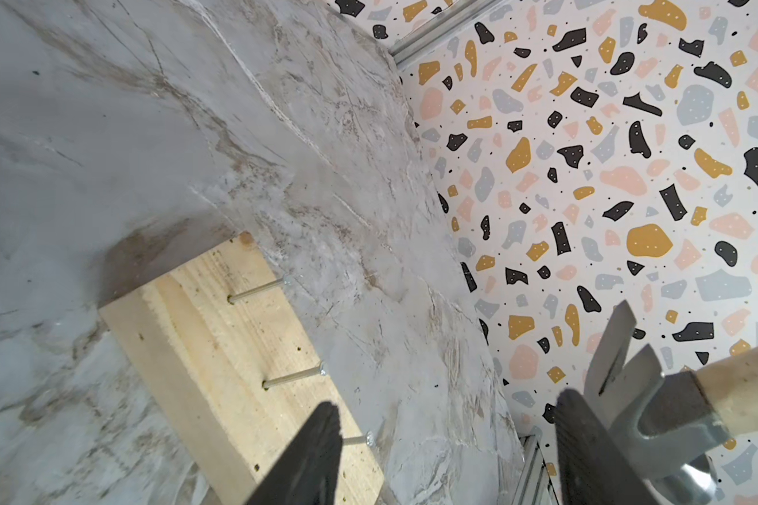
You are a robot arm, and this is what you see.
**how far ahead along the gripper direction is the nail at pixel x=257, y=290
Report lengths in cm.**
Close to 11 centimeters.

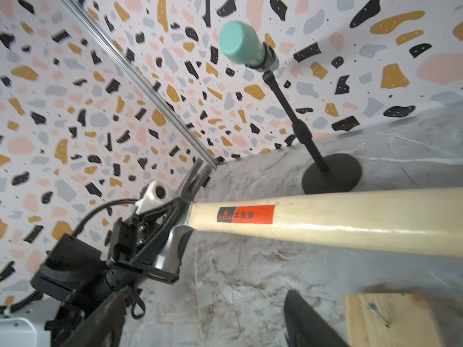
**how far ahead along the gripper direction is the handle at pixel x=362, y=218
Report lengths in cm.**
Close to 3 centimeters.

